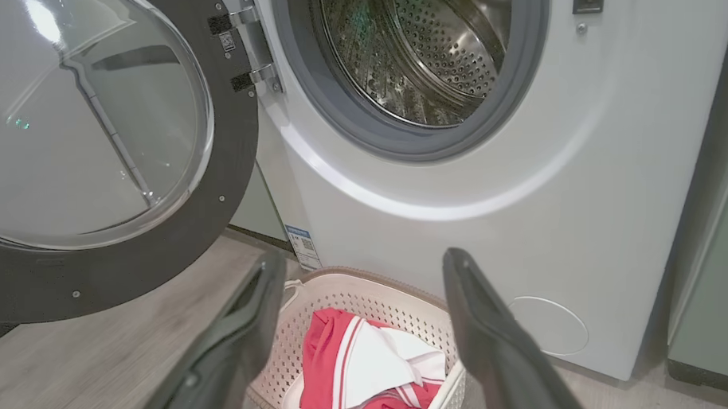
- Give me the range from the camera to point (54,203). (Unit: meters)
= 0.423
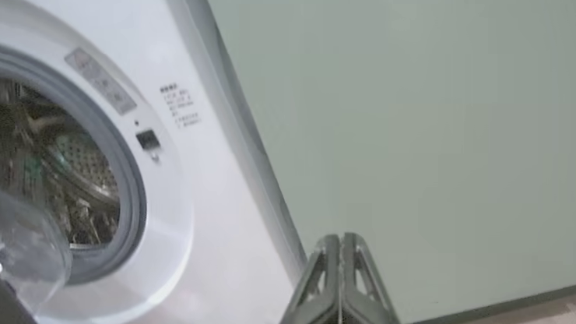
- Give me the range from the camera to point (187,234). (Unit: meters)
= 0.553
